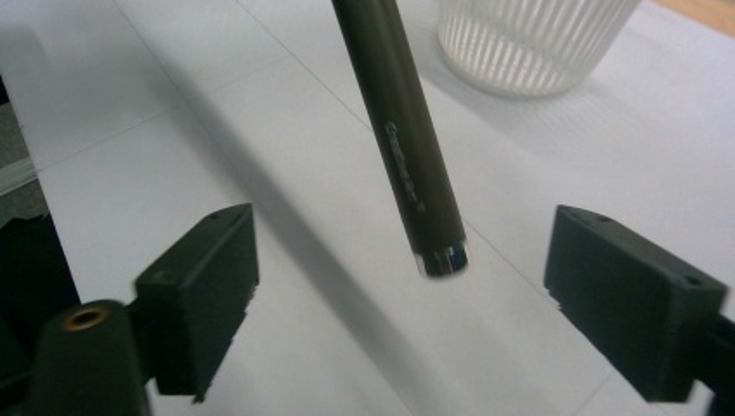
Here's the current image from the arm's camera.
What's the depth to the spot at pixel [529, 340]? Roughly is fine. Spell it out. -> one hundred eighty-nine millimetres
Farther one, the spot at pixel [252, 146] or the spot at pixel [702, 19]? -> the spot at pixel [702, 19]
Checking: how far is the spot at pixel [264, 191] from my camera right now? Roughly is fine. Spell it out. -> two hundred forty millimetres
